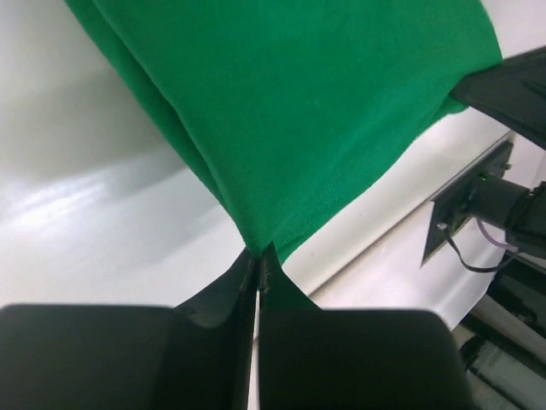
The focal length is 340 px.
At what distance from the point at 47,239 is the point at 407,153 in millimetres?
305

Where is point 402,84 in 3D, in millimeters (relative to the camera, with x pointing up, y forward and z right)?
(67, 181, 70)

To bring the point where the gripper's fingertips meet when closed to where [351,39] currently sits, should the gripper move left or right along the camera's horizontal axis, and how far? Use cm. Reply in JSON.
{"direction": "right", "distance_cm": 4.5}

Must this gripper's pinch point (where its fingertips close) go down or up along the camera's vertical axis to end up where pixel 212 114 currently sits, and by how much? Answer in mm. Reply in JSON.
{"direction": "up", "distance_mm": 57}

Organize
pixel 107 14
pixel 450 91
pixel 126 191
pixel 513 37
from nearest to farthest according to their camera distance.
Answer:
pixel 107 14 < pixel 126 191 < pixel 450 91 < pixel 513 37

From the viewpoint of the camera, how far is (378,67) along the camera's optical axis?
0.175 m

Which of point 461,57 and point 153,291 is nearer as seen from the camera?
point 461,57

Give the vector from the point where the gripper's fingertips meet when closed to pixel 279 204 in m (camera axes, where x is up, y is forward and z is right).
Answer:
(0.018, 0.009, 0.009)

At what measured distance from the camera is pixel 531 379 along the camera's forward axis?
3525 millimetres

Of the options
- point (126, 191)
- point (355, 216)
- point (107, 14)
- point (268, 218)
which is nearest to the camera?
point (107, 14)

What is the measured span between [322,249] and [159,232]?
0.166 metres

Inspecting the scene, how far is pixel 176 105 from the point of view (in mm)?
137

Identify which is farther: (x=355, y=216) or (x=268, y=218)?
(x=355, y=216)

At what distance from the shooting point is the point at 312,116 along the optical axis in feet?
0.544

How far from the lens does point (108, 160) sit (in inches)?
6.35

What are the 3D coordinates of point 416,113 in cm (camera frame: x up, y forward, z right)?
(5.6, 19.7, 8.5)

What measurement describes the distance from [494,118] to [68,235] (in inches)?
9.88

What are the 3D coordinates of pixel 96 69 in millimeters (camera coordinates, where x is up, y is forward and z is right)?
(59, 142, -75)

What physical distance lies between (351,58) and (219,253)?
0.484 feet

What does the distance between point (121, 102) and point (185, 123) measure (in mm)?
39

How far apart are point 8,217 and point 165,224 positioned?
74mm

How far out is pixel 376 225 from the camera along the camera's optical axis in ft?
1.180

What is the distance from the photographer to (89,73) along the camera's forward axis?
0.461 ft

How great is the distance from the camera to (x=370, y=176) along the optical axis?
0.200m

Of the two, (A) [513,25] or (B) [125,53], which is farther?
(A) [513,25]

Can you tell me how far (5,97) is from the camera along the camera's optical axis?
12.8 cm

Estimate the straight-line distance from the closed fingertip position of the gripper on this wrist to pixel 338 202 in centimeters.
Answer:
6.2
